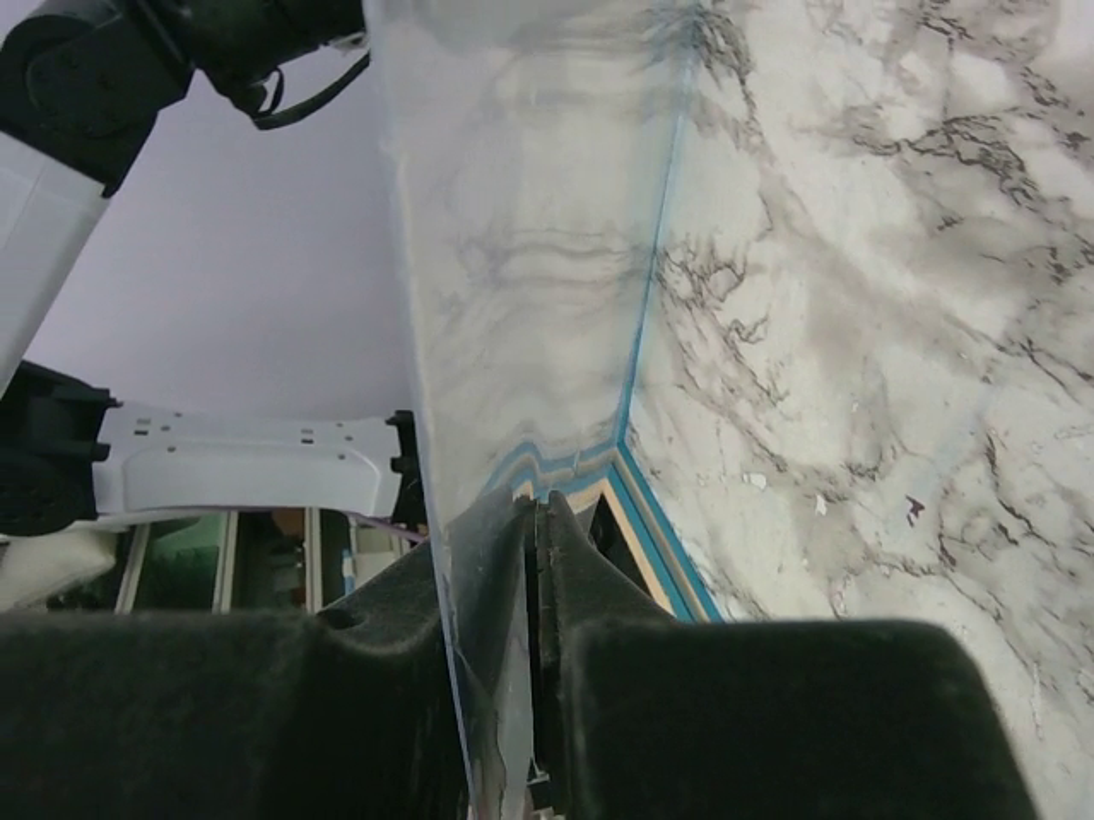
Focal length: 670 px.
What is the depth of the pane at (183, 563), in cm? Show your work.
Real span ~ 28.4 cm
Endpoints: (145, 556), (216, 569)
Apparent span = sqrt((216 - 145)**2 + (569 - 556)**2) = 72 px
Depth = focal length * real span / apparent span = 670 * 28.4 / 72 = 264.3 cm
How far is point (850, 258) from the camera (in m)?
0.220
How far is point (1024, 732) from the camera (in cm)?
3.2
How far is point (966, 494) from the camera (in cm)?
18.7
